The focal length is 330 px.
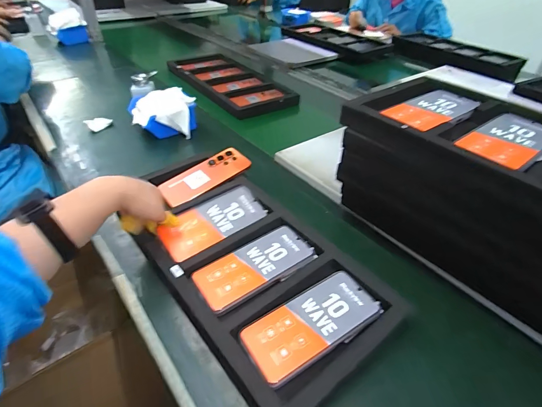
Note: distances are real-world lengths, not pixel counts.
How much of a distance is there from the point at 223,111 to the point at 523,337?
2.600 ft

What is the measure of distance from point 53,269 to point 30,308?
701 mm

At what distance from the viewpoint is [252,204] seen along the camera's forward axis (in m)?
0.566

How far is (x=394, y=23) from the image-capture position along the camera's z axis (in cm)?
174.4

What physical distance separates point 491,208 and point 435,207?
6.3 cm

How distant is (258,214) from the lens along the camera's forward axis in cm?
55.2

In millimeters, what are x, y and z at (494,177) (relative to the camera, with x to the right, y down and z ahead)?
(237, -27, 348)

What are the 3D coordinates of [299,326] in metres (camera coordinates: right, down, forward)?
(0.035, 0.151, 0.401)

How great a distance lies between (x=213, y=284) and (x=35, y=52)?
55.61 inches

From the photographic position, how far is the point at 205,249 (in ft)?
1.607

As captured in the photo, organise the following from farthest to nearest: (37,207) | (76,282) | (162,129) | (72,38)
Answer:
(72,38) > (76,282) > (162,129) > (37,207)

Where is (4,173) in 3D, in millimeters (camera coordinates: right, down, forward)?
(-730, -82, 898)

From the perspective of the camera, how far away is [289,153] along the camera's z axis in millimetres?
714

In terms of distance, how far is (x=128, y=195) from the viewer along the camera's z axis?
42.5 centimetres

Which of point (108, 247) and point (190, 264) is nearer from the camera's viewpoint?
point (190, 264)

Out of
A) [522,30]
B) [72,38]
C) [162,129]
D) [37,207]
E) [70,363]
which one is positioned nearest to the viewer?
[37,207]

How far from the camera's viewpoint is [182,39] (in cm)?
174.1

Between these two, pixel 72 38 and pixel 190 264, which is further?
pixel 72 38

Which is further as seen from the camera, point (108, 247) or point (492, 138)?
point (108, 247)

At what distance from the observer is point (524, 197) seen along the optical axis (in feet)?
1.086

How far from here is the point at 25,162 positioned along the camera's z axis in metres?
0.955

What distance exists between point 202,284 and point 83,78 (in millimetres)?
979

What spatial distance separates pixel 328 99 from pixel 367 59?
0.506 metres
